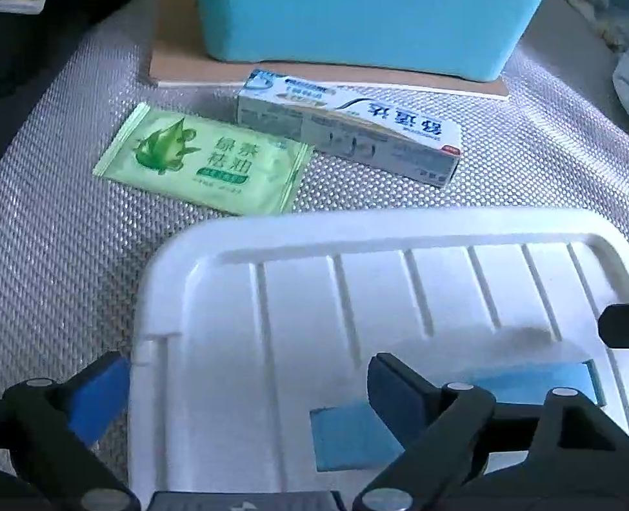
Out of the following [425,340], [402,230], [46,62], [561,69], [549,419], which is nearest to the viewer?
[549,419]

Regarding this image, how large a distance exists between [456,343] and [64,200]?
0.628 feet

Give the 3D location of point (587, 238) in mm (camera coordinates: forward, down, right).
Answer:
(230, -8, 148)

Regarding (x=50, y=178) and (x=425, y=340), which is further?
(x=50, y=178)

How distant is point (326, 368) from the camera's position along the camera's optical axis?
0.176 metres

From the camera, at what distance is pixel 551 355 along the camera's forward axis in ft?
0.634

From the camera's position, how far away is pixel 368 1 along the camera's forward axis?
25.0 cm

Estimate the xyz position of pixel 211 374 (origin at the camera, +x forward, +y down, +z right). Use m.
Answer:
(0.166, 0.043, -0.036)

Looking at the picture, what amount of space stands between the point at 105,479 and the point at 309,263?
0.141 m

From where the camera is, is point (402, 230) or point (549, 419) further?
point (402, 230)

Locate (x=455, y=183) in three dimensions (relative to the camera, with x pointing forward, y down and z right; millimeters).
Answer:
(256, -39, 78)

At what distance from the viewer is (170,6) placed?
1.034 ft

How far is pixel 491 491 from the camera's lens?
6.2 cm

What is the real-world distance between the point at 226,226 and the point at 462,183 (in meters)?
0.136

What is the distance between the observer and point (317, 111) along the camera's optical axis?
0.237 m

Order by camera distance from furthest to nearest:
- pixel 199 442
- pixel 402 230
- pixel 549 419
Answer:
pixel 402 230 → pixel 199 442 → pixel 549 419

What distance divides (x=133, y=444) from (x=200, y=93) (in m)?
0.200

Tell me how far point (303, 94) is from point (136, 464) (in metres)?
0.191

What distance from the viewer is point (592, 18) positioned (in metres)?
0.377

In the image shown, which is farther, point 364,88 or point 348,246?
point 364,88

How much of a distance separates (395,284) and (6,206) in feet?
0.621

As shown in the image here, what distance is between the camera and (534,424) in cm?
9.0

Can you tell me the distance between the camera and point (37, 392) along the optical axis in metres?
0.090
